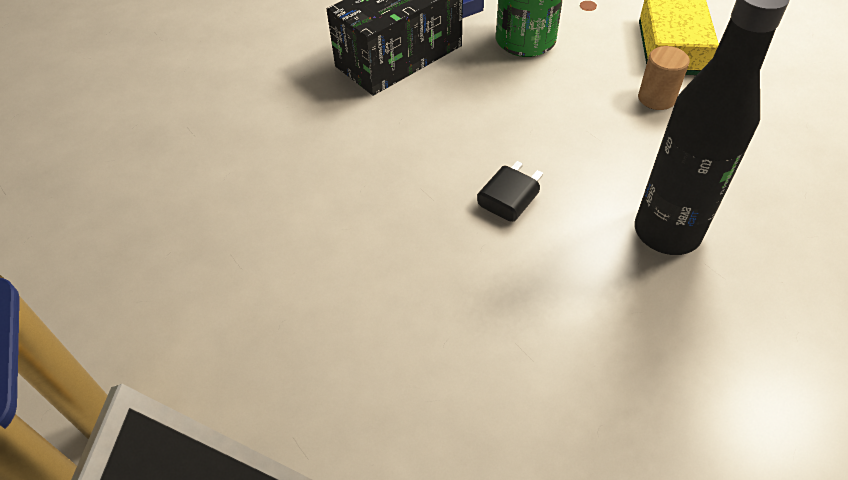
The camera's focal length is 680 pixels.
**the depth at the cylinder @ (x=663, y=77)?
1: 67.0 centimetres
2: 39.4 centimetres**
1

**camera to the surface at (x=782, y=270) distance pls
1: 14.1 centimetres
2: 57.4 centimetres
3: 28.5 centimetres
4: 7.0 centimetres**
2

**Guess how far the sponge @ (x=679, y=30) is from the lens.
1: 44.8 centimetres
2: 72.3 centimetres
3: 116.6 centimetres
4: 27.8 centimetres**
2

